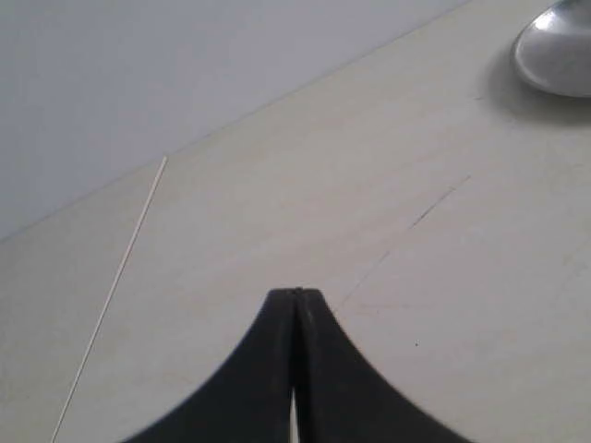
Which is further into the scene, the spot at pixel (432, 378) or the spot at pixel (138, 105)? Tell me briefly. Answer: Probably the spot at pixel (138, 105).
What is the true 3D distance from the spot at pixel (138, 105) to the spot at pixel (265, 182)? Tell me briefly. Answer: ~27.0 cm
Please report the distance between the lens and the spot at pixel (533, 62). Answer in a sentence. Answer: It's 41.7 cm away.
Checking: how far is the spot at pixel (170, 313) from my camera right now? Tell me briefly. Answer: 43.7 cm.
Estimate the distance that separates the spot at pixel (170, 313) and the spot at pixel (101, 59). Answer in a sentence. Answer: I'd say 38.4 cm.
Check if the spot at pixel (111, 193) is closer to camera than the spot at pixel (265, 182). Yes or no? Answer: No.
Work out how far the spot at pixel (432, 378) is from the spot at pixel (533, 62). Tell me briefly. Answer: Estimated: 30.8 cm.
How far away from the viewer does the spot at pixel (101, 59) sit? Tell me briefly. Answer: About 62.6 cm.
